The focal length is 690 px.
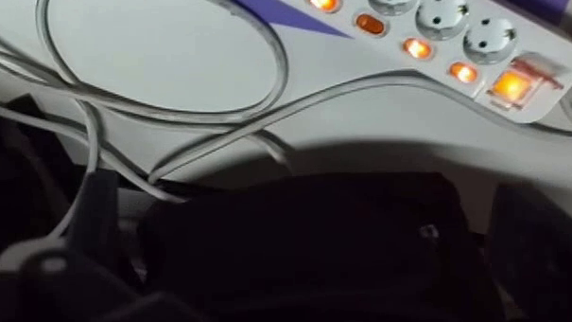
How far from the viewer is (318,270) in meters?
0.54

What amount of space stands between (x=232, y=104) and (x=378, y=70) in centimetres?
13.1

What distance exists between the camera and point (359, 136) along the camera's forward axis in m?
0.64

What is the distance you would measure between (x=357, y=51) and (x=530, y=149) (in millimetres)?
178

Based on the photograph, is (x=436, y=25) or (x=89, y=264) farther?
(x=436, y=25)

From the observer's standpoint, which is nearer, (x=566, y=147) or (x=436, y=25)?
(x=436, y=25)

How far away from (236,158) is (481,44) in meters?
0.23

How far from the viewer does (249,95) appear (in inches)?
24.50

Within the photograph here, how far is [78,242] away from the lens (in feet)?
0.41

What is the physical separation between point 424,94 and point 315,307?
213 mm

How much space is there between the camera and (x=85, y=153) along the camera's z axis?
652mm

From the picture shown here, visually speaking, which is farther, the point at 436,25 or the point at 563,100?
the point at 563,100

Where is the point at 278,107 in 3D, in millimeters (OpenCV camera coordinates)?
(-8, -48, 627)

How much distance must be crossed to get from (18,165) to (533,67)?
1.462 ft

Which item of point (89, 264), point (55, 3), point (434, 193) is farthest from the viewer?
point (434, 193)

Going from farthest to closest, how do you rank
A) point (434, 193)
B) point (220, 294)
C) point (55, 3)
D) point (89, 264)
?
point (434, 193) > point (55, 3) > point (220, 294) > point (89, 264)

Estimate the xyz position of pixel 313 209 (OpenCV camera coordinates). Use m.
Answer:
(0.021, 0.040, 0.581)

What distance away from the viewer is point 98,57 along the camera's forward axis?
1.977 ft

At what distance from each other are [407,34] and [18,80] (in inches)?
13.60

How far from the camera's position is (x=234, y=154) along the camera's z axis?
2.142 ft

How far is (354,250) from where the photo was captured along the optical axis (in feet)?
1.80

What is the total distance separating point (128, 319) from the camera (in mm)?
93

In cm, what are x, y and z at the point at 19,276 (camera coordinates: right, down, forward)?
(-4.4, 1.9, 11.2)
